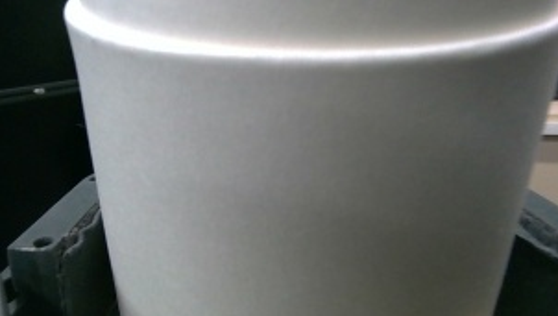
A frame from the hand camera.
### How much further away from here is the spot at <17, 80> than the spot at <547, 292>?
98.0 centimeters

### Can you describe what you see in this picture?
A plain white, rounded object like a cup fills most of the view, with a bright curved line near the top and a dark background at the left.

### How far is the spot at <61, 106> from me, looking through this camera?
116.0 centimeters

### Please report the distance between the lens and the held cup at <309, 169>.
4.5 centimeters

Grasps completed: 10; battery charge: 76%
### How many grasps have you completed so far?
I have completed 10 grasps so far.

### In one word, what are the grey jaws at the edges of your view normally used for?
Gripping

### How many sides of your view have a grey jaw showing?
A grey jaw shows on two sides.

